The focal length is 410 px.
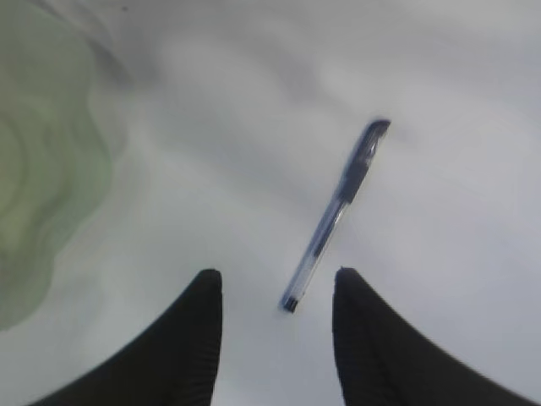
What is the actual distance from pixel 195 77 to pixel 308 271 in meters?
0.16

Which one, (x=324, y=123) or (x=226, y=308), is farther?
(x=324, y=123)

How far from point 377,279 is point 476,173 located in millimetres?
111

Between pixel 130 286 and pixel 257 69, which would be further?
pixel 257 69

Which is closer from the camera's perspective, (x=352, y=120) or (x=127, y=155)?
(x=127, y=155)

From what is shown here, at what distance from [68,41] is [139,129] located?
6.7cm

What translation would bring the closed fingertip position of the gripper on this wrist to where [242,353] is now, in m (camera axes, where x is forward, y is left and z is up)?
(0.146, 0.021, -0.074)

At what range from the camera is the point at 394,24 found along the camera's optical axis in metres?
0.33

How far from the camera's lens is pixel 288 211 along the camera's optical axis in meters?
0.29

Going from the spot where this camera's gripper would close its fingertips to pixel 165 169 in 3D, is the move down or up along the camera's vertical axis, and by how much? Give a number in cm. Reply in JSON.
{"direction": "up", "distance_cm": 4.5}

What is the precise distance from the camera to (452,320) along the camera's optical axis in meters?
0.29

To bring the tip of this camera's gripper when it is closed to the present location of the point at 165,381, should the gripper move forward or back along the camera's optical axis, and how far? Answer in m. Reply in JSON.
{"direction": "back", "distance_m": 0.053}

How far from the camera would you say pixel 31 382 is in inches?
9.80

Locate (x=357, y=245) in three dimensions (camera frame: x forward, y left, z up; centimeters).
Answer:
(29.0, -6.0, -3.9)

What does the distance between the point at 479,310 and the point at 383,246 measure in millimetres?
80

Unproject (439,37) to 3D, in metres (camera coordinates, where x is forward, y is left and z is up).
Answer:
(0.330, -0.132, 0.119)

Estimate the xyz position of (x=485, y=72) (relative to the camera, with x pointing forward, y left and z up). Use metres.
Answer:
(0.330, -0.169, 0.092)

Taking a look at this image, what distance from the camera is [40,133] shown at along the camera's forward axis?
10.77 inches

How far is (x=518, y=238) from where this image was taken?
0.31 meters

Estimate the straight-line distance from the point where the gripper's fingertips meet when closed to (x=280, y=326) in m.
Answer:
0.16

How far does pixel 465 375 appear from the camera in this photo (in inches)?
2.73

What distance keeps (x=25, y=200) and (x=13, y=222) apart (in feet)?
0.05

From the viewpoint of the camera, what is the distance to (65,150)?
0.893 feet

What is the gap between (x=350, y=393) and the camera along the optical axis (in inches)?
4.03

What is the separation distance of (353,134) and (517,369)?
198 millimetres
